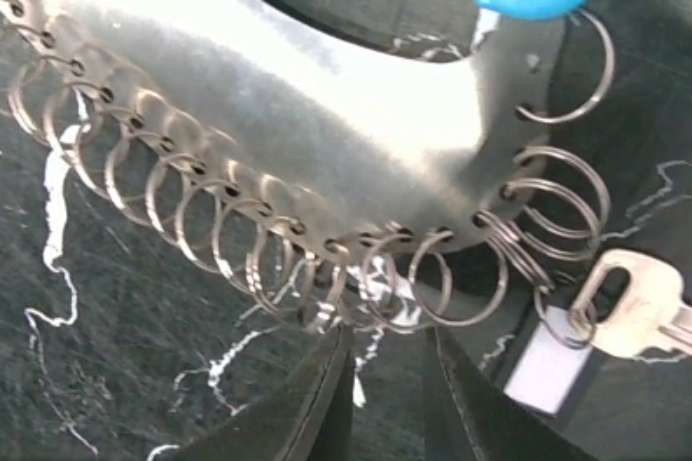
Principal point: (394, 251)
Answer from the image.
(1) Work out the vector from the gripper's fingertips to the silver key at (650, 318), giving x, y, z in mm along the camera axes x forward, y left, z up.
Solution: [6, -60, 4]
